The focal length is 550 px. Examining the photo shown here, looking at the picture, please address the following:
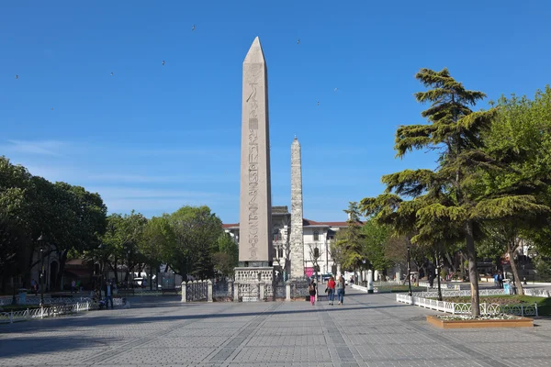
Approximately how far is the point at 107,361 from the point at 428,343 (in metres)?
7.12

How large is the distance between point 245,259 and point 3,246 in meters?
15.9

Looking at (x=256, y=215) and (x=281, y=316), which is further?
(x=256, y=215)

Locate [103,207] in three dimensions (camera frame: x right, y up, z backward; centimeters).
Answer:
(-1964, -278, -6306)

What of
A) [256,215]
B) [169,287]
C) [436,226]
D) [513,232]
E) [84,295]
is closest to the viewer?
[436,226]

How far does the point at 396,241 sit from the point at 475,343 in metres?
45.9

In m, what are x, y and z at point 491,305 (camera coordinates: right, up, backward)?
(6.92, -3.92, -17.69)

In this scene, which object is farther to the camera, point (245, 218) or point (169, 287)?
point (169, 287)

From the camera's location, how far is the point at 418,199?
17.4m

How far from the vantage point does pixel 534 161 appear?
74.3 ft

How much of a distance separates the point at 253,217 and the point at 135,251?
114ft

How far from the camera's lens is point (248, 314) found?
23359 mm

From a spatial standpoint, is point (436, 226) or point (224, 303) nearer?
point (436, 226)

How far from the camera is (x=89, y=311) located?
2873 cm

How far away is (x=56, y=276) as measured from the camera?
2295 inches

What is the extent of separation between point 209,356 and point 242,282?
68.9 ft

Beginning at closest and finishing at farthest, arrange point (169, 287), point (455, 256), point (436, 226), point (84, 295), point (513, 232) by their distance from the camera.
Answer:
point (436, 226), point (513, 232), point (84, 295), point (169, 287), point (455, 256)

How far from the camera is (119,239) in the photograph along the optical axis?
58.5 m

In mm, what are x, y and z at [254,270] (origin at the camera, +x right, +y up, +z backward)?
(-1181, -4960, -31594)

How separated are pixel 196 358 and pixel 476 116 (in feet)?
35.7

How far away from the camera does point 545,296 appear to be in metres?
30.5

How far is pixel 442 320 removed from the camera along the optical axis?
1614 cm

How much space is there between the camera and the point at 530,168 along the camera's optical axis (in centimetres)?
2228
